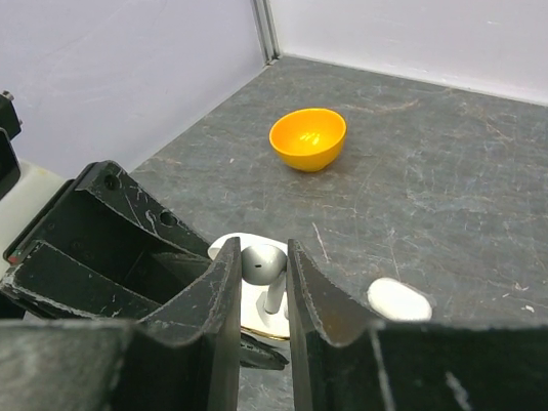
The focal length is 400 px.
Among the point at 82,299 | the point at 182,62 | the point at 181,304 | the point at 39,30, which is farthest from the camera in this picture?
the point at 182,62

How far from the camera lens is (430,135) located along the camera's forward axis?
0.605 metres

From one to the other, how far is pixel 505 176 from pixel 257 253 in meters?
0.491

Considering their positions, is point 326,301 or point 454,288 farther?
point 454,288

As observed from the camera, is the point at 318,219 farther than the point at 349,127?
No

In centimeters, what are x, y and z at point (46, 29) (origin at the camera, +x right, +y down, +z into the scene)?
(-33.9, -26.3, 58.2)

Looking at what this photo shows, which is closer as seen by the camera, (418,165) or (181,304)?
(181,304)

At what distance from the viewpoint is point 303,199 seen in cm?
56.7

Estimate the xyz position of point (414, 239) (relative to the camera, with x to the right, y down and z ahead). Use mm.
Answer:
(169, 41, 484)

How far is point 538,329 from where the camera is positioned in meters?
0.035

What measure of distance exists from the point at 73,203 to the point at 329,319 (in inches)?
6.09

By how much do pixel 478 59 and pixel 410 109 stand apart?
5.45 inches

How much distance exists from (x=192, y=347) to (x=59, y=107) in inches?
27.88

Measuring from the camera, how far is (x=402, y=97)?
2.256ft

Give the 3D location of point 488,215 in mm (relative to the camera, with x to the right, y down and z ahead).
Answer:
(260, 12, 486)

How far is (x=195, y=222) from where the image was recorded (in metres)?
0.577

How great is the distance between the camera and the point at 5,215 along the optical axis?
181 millimetres

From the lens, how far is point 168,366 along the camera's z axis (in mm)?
42

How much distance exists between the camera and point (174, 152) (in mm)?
710

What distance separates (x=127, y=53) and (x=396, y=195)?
51.6cm

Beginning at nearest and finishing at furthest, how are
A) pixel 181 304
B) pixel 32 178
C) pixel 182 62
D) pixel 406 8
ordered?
pixel 181 304, pixel 32 178, pixel 406 8, pixel 182 62

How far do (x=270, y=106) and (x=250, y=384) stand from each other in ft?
1.665

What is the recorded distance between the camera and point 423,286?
0.439 m
